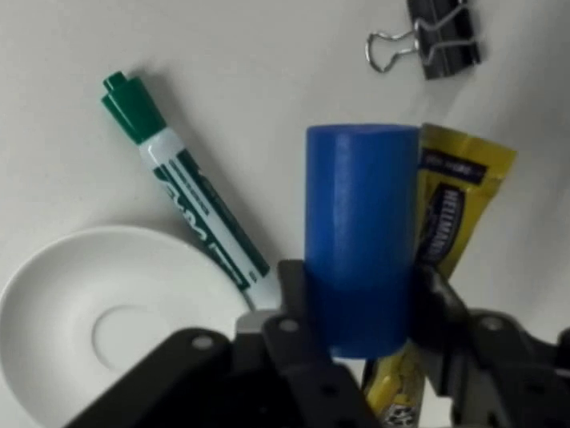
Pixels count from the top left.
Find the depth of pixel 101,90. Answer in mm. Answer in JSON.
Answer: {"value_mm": 238}
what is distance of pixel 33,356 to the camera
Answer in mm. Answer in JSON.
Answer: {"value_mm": 271}
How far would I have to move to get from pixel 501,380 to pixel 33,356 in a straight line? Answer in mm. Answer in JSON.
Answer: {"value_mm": 233}
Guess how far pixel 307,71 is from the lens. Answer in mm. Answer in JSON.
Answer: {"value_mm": 236}
